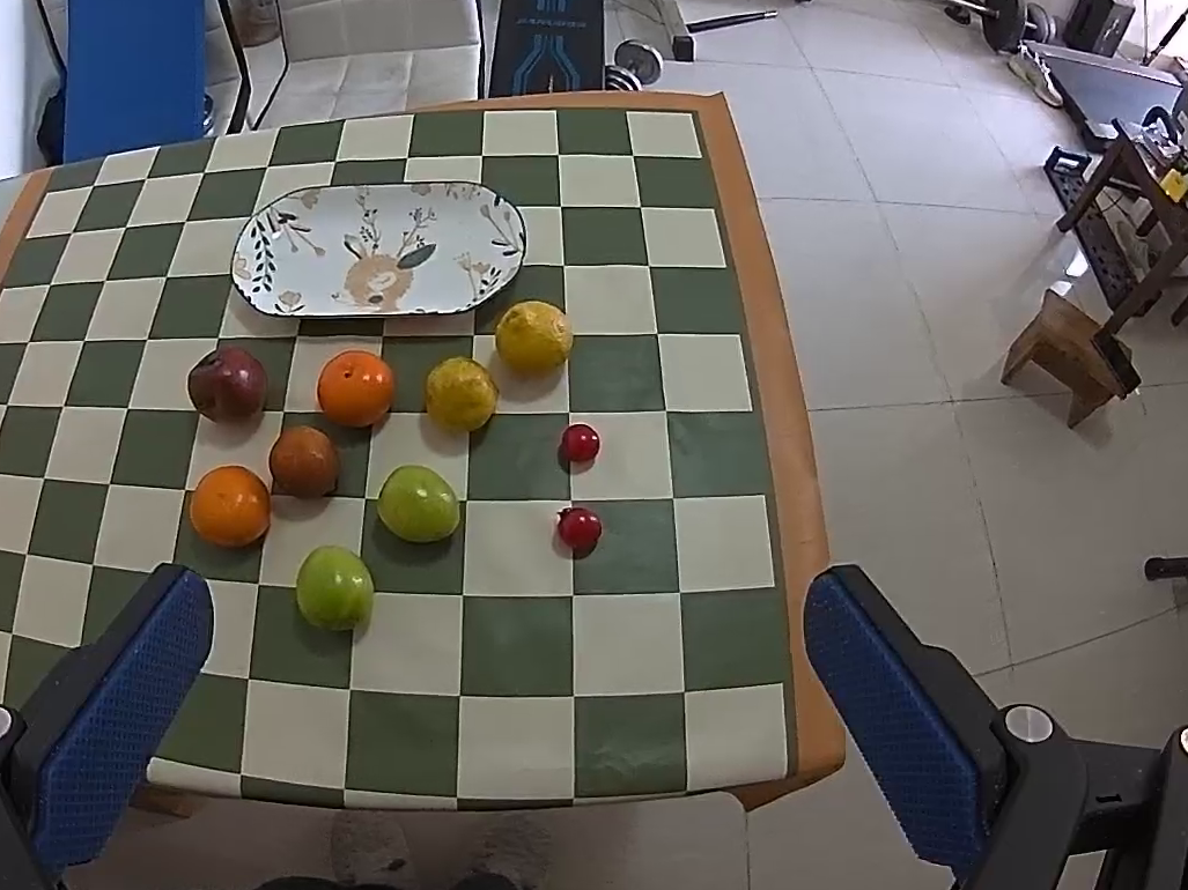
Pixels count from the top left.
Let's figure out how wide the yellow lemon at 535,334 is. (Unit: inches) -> approx. 2.3 in
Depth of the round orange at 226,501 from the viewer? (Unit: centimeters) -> approx. 50.0 cm
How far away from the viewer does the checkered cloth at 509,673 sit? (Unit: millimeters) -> approx. 474 mm
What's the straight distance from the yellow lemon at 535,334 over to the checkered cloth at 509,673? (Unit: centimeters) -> approx. 25.6 cm
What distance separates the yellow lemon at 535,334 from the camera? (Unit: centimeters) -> approx. 55.3 cm
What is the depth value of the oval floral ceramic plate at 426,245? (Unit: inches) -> approx. 26.1 in
